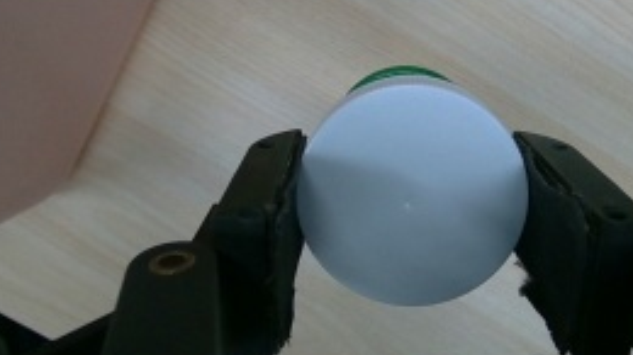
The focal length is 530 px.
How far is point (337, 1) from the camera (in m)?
0.19
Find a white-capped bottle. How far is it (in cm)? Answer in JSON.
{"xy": [410, 195], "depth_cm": 8.9}
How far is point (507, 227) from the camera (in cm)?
9.0
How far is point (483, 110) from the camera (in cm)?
8.8
